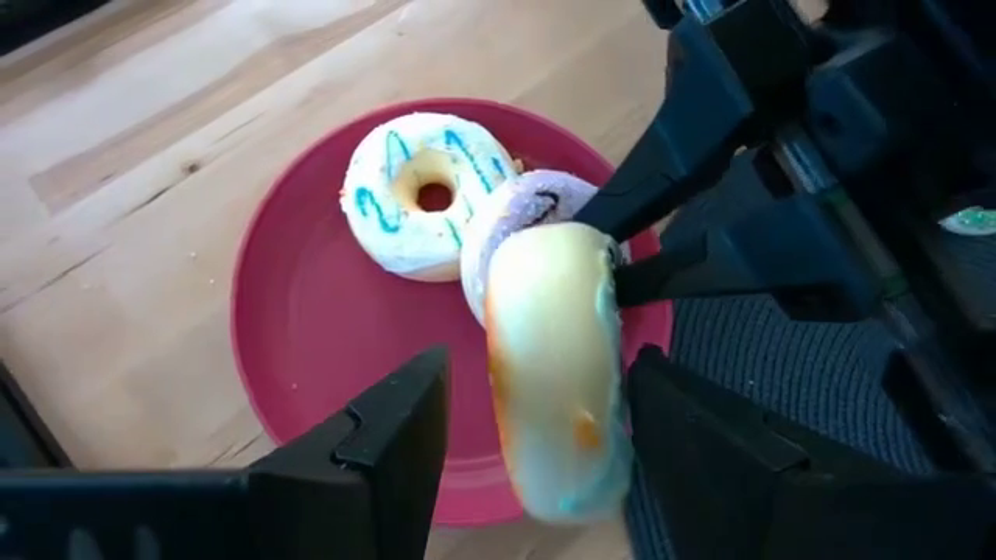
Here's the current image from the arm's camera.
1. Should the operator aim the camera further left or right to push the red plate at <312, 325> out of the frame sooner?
right
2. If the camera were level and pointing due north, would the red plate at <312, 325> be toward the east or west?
west
